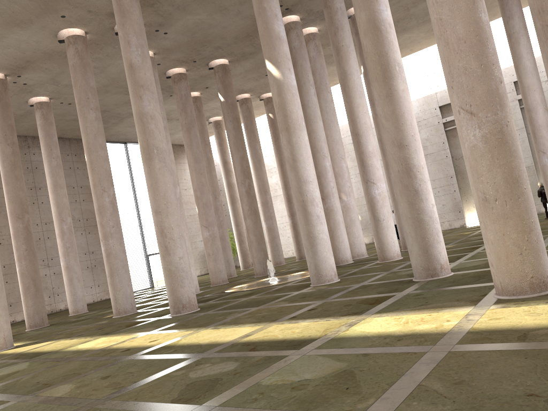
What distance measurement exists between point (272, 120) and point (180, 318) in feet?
62.2

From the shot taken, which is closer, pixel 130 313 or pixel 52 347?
pixel 52 347

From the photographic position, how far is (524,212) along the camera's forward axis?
6.81 metres

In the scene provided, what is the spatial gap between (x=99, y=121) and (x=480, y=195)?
46.5 ft

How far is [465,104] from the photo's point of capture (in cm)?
709

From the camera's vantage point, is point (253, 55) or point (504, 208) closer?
point (504, 208)

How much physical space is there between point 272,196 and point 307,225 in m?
22.5

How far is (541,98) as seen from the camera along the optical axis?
19042 millimetres

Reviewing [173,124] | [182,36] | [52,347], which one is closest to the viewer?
[52,347]

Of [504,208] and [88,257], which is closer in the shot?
[504,208]

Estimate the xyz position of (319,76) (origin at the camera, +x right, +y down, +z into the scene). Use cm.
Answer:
(202, -574, 2117)

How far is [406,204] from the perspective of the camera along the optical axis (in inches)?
412

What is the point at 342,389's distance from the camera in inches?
177

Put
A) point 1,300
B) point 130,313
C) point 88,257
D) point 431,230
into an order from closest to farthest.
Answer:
point 431,230 < point 1,300 < point 130,313 < point 88,257

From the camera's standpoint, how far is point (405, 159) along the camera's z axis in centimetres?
1044

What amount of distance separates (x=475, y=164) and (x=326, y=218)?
12362 mm

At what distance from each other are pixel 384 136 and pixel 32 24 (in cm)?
1311

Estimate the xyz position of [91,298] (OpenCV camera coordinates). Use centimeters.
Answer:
(-1123, 571, 2916)

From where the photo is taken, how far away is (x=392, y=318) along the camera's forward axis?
7.17 meters

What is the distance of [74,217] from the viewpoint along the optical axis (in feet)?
96.4

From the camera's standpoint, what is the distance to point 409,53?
27.4 meters

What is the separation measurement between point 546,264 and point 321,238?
7.23 metres

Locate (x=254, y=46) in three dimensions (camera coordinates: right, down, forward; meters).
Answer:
(-0.91, -7.38, 22.08)
